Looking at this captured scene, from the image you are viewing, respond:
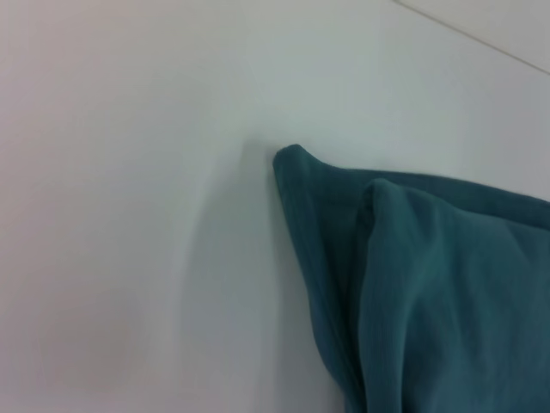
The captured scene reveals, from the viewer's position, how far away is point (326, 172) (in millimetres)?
254

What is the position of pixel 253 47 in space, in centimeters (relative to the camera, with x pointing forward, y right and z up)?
(27.0, -0.8, 8.3)

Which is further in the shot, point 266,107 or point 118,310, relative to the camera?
point 266,107

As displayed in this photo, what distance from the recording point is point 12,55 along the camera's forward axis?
22.6 cm

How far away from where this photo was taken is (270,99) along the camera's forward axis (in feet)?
0.864

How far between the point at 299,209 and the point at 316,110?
0.063 m

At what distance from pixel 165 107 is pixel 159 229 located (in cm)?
5.9

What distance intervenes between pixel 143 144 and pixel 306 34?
11.2cm

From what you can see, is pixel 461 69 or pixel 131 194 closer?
pixel 131 194

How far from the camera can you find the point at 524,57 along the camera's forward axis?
13.30 inches

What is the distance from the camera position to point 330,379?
230 mm

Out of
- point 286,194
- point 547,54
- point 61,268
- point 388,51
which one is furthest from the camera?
point 547,54

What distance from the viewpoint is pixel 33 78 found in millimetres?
226

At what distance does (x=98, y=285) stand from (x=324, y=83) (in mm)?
154

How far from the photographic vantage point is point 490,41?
33.1 centimetres

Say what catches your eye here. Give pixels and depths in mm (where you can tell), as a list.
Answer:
- bench (130, 216): 222 mm
- shirt (430, 293)

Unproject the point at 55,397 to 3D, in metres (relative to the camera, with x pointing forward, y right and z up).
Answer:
(0.193, -0.078, -0.068)

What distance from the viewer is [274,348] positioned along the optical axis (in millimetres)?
226
